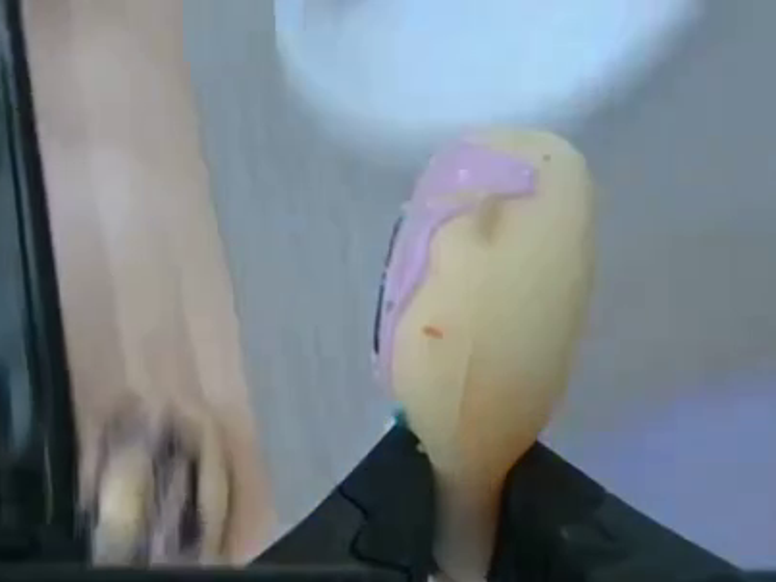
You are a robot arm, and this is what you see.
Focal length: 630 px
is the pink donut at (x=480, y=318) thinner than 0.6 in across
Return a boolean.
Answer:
false
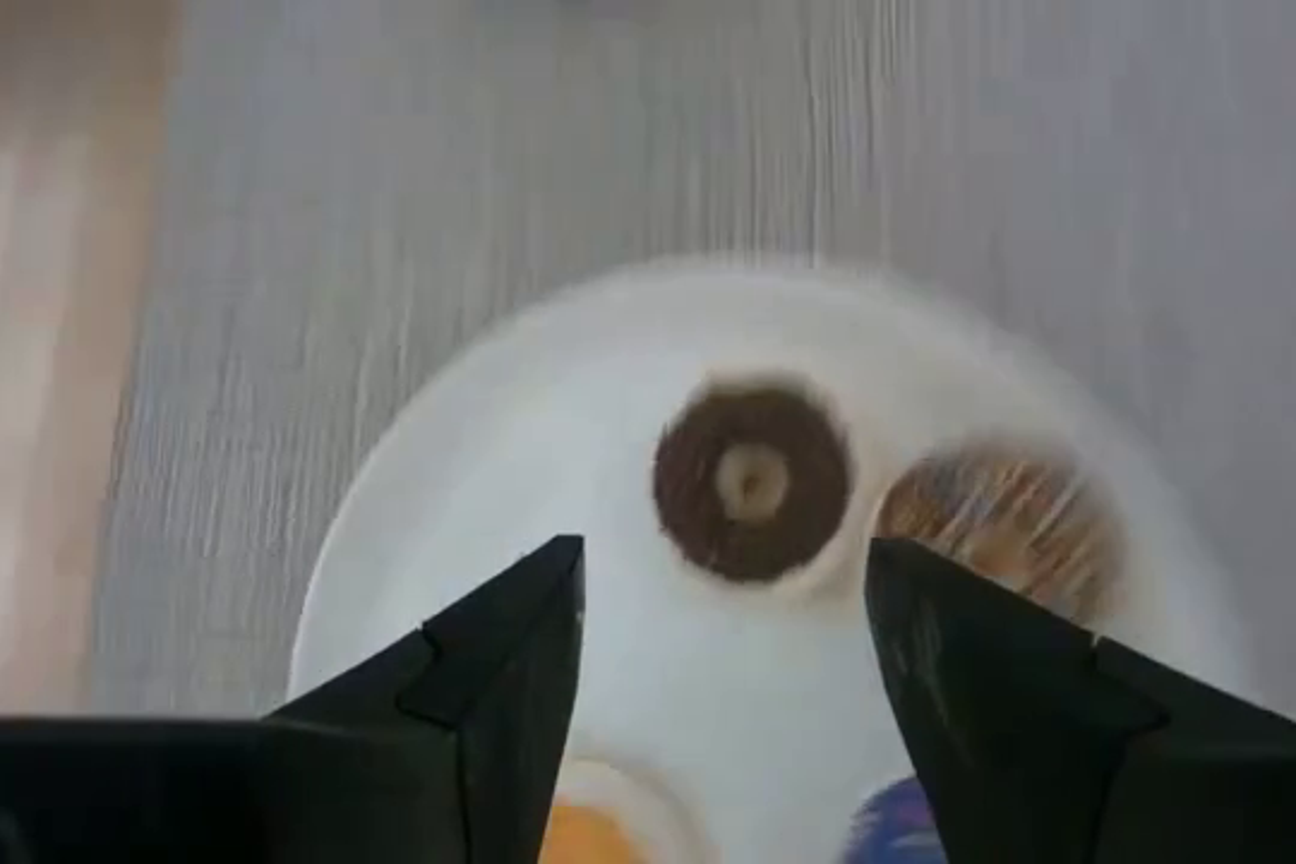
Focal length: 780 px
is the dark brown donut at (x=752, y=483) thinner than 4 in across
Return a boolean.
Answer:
true
